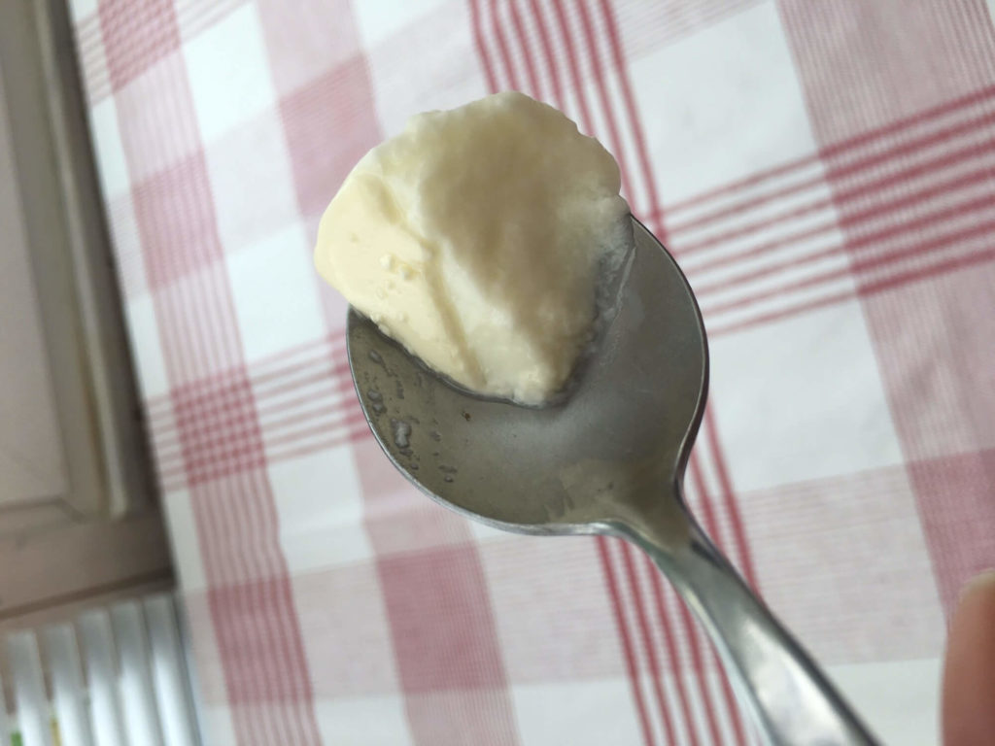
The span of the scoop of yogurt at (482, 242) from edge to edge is 31 millimeters.
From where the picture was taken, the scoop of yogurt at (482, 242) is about 132 millimeters away.
